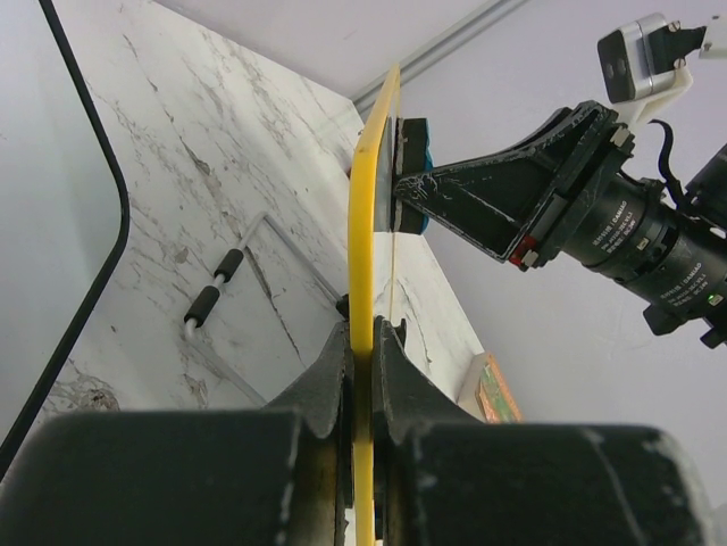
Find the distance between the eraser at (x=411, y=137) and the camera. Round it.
27 cm, roughly.
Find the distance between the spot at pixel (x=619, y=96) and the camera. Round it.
26 cm, roughly.
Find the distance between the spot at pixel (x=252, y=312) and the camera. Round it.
29 cm, roughly.
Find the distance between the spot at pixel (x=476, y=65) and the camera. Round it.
75 cm, roughly.
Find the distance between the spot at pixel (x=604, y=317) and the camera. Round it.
78 cm, roughly.
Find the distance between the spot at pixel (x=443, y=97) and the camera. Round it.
78 cm, roughly.
